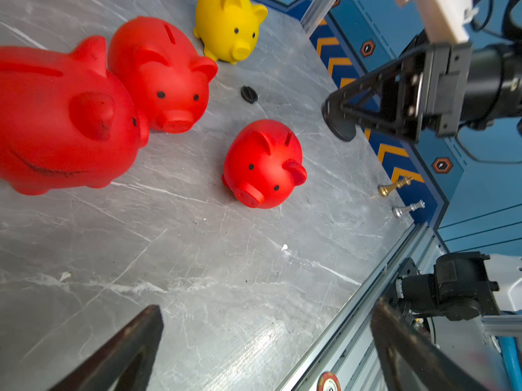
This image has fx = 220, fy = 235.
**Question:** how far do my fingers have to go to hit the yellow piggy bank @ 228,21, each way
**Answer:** left: 6.3 centimetres / up: 15.9 centimetres / forward: 36.4 centimetres

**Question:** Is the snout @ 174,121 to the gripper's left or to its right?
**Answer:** left

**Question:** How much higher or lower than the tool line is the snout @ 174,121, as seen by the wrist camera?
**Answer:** up: 4.4 centimetres

